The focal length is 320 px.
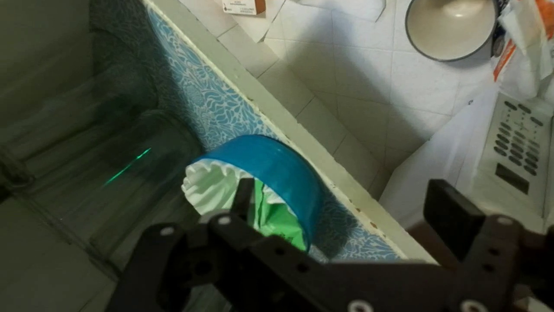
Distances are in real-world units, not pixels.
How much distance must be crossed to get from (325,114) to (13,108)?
55.1 centimetres

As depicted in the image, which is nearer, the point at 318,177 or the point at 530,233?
the point at 530,233

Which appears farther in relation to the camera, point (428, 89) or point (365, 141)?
point (365, 141)

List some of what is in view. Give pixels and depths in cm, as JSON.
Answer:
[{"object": "blue-patterned bottom shelf", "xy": [216, 99], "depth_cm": 26.4}]

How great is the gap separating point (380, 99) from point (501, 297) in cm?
57.9

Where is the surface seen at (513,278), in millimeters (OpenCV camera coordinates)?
(60, 31, 82)

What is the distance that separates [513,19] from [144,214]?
1.237 feet

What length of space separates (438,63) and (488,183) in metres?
0.257

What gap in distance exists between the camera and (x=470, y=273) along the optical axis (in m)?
0.082

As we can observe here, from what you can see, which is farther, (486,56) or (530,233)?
(486,56)

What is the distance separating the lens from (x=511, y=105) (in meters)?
0.423

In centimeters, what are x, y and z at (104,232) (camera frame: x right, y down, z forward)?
(-15.5, 6.7, 28.3)

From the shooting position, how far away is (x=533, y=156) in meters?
0.372

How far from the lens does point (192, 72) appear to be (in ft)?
0.846

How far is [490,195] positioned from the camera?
1.056 feet

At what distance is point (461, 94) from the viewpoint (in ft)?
1.711

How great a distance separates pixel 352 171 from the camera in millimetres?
678

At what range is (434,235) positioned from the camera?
36.2 cm
